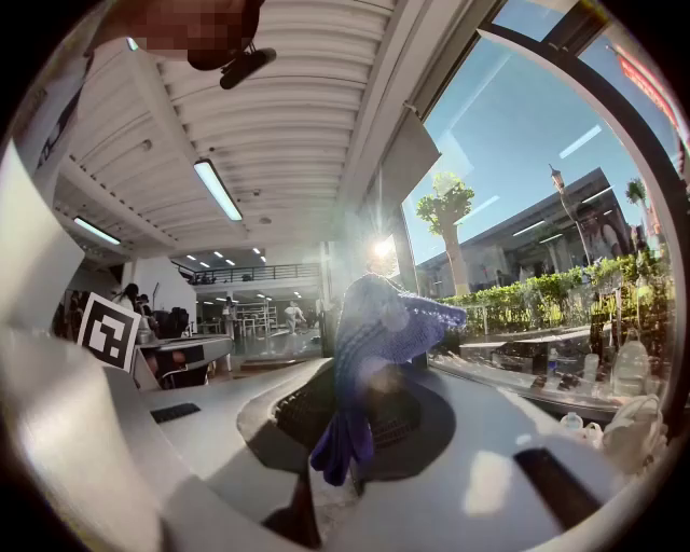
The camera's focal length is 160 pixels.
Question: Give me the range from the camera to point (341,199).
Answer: 2.47 m

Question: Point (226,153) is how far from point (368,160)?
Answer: 1.73 m

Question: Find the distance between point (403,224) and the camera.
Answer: 1.59 m

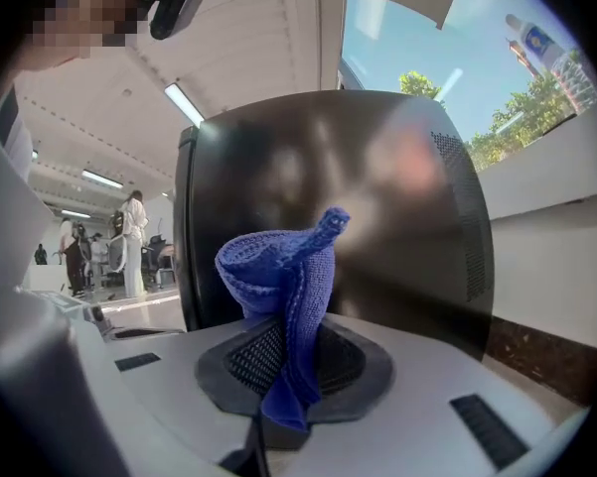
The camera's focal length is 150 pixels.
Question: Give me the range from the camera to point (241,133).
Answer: 0.14 m

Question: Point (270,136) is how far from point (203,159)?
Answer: 0.08 m

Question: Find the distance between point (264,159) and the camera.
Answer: 0.14 m

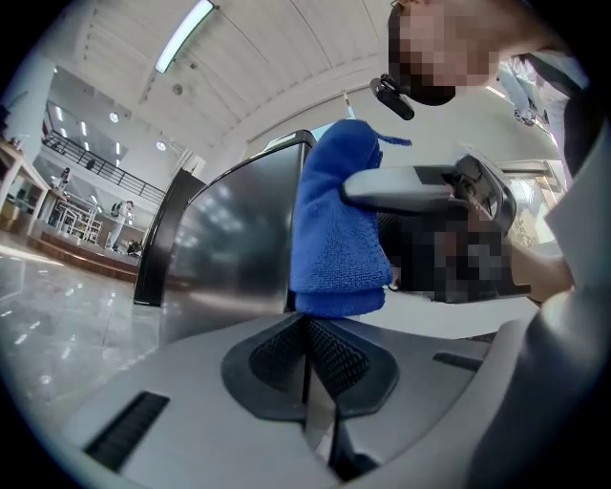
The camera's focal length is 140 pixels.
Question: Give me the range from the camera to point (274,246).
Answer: 0.13 m

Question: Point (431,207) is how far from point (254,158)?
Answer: 0.22 m

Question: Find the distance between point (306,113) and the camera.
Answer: 1.65 m

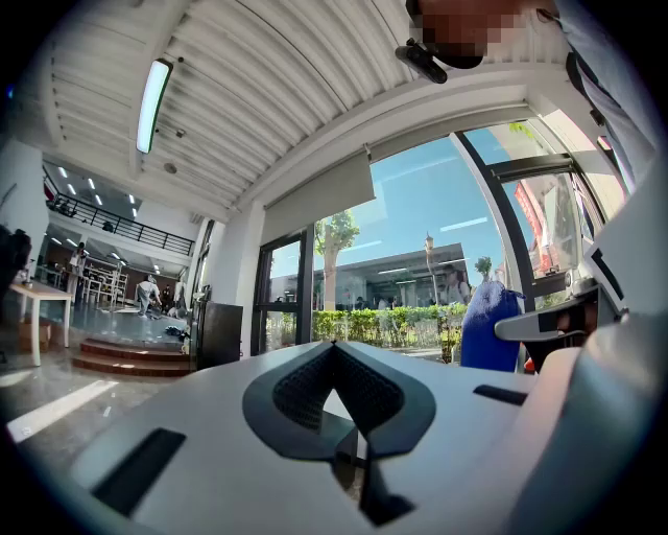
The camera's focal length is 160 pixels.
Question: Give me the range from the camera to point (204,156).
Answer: 1.57 m

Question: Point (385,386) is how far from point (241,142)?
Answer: 2.49 m

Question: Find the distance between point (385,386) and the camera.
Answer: 0.07 m

